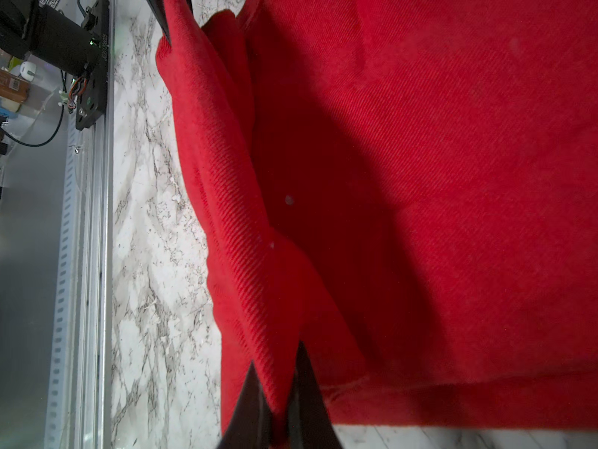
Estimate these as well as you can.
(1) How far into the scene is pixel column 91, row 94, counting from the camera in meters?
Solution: 0.310 m
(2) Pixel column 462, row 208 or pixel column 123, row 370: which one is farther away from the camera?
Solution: Pixel column 123, row 370
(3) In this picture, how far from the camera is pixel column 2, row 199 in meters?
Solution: 0.482 m
